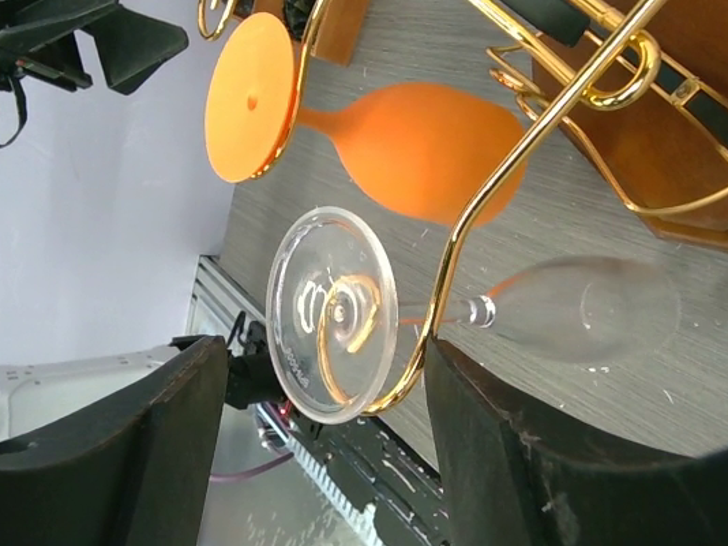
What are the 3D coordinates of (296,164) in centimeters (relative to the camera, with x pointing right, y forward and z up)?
(-8.9, 70.0, 14.2)

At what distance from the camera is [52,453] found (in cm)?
6.4

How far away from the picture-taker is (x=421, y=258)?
531 millimetres

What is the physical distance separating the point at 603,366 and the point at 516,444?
1.163 feet

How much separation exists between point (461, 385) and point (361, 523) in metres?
0.539

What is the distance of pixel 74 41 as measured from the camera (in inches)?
15.28

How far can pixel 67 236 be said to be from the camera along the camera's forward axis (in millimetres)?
769

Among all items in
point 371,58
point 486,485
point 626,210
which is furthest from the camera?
point 371,58

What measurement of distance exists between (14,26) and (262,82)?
204 millimetres

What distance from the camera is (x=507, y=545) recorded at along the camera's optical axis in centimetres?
8.0

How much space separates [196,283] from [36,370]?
16.91 inches

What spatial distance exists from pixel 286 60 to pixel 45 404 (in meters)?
0.438

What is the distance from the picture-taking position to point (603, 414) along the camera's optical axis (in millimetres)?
394

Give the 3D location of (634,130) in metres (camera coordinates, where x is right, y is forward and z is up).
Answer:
(0.181, 0.368, 0.095)

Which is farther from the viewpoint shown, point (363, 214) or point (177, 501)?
point (363, 214)

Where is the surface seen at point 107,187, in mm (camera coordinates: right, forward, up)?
(-382, 774, 127)

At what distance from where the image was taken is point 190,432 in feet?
0.354

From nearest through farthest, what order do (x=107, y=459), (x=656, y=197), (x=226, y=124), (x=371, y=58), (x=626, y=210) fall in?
(x=107, y=459) < (x=226, y=124) < (x=656, y=197) < (x=626, y=210) < (x=371, y=58)

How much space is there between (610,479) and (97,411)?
0.078 m

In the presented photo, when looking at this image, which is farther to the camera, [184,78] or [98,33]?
[184,78]

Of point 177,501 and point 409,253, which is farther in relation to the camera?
point 409,253

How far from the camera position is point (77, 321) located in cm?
82.9

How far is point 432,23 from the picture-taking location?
52.5 cm
